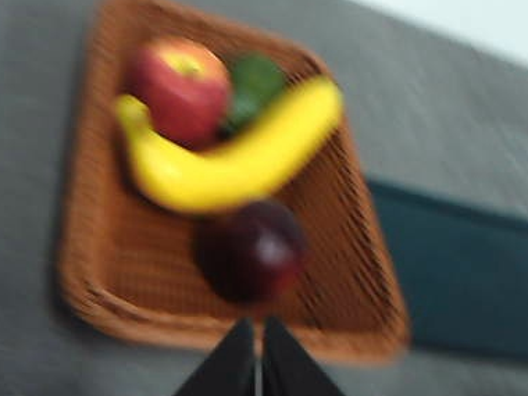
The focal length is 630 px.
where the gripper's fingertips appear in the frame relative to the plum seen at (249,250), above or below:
Below.
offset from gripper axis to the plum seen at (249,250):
Left 6 millimeters; down 88 millimeters.
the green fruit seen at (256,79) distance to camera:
460 millimeters.
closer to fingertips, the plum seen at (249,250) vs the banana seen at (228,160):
The plum.
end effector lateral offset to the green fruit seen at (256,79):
Left 3 millimeters.
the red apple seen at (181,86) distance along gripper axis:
288 millimeters.
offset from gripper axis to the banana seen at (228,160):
Left 21 millimeters; down 57 millimeters.
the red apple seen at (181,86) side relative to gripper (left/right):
Left.
